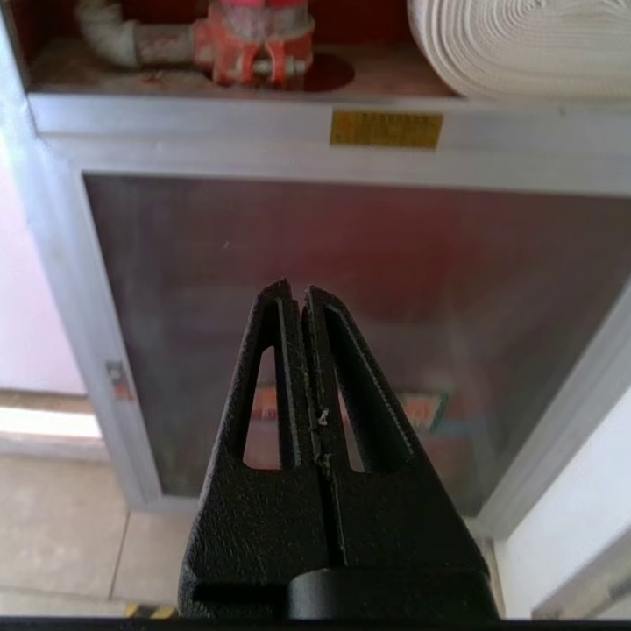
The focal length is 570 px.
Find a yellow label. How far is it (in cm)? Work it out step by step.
Position in the image: (406, 130)
Edge pixels: (332, 127), (440, 131)
Size in pixels = √((440 − 332)² + (131 − 127)²) = 108 px
Actual size ≈ 9.1 cm
Depth = focal length × actual size ÷ size in pixels = 570 × 9.1 ÷ 108 = 48.0 cm
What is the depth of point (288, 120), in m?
0.485
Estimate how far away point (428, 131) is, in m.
0.480
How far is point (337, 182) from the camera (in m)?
0.523
